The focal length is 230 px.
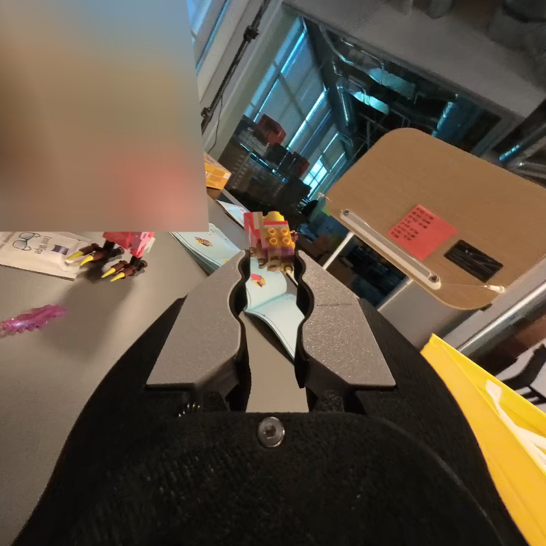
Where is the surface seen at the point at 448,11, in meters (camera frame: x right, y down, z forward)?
(1.621, -2.416, 2.115)

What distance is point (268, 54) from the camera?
305.6 centimetres

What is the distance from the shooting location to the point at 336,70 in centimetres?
382.0

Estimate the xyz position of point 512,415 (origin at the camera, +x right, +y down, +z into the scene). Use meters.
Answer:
(0.354, 0.211, 0.339)

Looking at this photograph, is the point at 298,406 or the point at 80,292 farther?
the point at 298,406

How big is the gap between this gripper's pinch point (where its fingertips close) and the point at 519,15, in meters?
3.16

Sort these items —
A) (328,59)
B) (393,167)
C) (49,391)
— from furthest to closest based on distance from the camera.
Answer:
(328,59) > (393,167) > (49,391)

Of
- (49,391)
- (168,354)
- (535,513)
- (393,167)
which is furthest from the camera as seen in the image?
(393,167)

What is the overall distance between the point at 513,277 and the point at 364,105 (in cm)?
560.4

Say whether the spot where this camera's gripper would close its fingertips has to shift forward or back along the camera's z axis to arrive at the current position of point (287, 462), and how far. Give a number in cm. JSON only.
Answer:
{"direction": "back", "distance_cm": 10.8}

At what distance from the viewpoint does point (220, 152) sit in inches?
137.78

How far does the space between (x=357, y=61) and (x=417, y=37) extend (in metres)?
1.23

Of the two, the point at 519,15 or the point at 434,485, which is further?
the point at 519,15

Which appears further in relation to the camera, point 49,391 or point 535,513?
point 535,513

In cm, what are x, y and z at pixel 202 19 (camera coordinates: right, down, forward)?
(-81.0, -292.6, 264.7)

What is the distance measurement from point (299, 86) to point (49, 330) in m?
5.61

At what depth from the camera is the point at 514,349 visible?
2114 millimetres

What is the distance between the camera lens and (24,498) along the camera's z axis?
86 mm

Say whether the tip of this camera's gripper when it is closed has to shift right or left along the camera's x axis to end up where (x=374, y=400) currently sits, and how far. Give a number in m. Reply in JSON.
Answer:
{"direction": "right", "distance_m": 0.027}

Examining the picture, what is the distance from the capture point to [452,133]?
11.377ft

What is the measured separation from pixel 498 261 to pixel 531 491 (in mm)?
317

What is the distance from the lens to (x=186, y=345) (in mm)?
75

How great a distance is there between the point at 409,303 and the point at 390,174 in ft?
12.55

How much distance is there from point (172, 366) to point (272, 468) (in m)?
0.04

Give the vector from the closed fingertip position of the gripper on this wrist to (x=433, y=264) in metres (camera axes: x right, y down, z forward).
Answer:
(0.272, 0.000, 0.235)

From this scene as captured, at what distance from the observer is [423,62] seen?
2222mm

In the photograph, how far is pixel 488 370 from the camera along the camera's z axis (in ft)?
7.16
